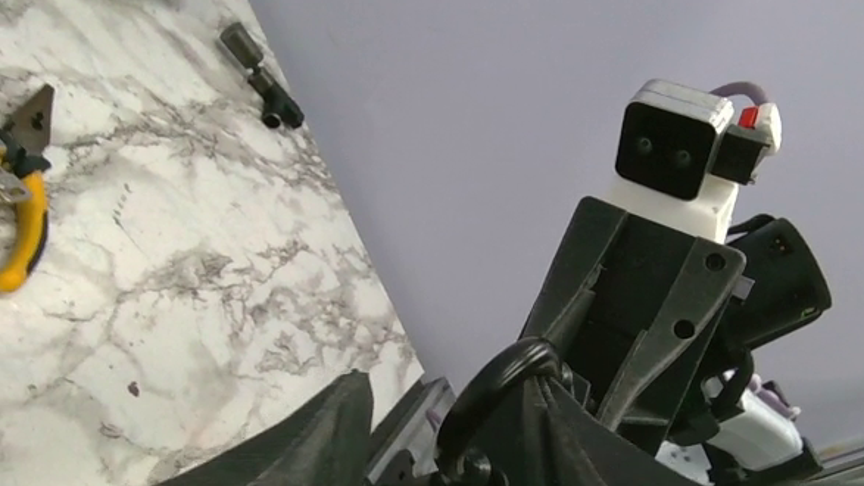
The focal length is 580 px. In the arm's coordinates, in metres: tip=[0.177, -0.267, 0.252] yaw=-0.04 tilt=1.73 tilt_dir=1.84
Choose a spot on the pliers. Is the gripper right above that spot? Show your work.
Pliers: at (24, 133)
Going straight down, the gripper lands at: (446, 389)
Error right in the image ≈ -0.136 m
Error up in the image ≈ 0.224 m
Image right, in the arm's axes = (cos(yaw), sin(yaw)) = (cos(-0.04), sin(-0.04)) = (0.999, -0.040)
Image up, in the arm's axes = (-sin(yaw), cos(yaw)) = (0.040, 0.999)
Move = error right × image right + error up × image up = -0.136 × (0.999, -0.040) + 0.224 × (0.040, 0.999) = (-0.127, 0.229) m
Goal = tip + move = (0.177, -0.267) + (-0.127, 0.229) = (0.050, -0.038) m
Length of the move = √((-0.127)² + 0.229²) = 0.262 m
Lined up (within 0.02 m)? 0.262 ≥ 0.02, so no
